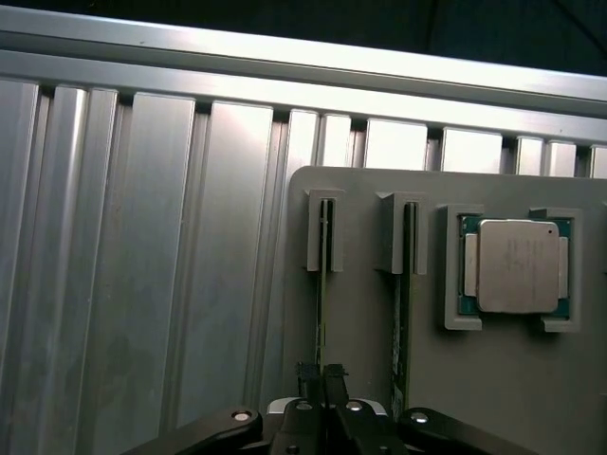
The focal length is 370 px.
How wide does the hand have to open to take the square silver-lidded processor at 517,248? A rough figure will do. Write numbers in words.
=> Four centimetres.
Compute the depth of the square silver-lidded processor at 517,248 in camera coordinates. A rough figure will do. Write numbers in words.
=> Seventeen centimetres.
